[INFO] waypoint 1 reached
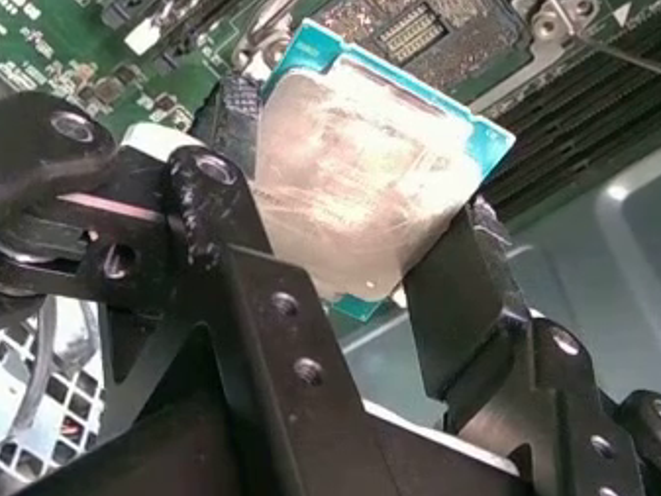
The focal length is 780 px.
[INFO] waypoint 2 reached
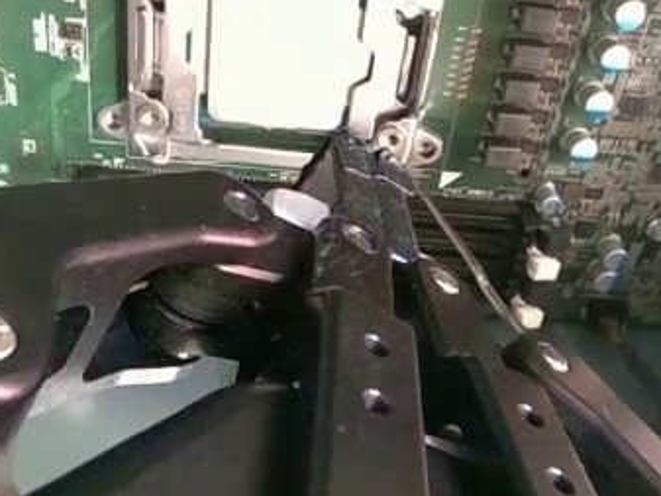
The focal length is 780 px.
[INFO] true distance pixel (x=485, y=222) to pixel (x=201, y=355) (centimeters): 16.1
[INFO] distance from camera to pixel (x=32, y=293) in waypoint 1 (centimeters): 10.6
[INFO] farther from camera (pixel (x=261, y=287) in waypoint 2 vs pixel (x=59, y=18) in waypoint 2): pixel (x=59, y=18) in waypoint 2
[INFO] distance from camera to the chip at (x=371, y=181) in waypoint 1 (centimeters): 14.1
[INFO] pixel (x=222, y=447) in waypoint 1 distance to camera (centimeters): 7.6
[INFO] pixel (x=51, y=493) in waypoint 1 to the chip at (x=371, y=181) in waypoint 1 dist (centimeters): 8.9
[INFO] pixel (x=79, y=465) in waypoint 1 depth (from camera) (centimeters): 6.8
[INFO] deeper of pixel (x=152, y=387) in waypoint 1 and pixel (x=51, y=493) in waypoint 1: pixel (x=152, y=387) in waypoint 1
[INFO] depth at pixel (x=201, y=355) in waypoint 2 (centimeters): 10.8
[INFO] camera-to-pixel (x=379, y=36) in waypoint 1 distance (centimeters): 24.8
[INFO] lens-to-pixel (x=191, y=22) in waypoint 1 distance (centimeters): 24.1
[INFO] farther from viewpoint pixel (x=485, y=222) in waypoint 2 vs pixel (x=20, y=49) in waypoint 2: pixel (x=485, y=222) in waypoint 2
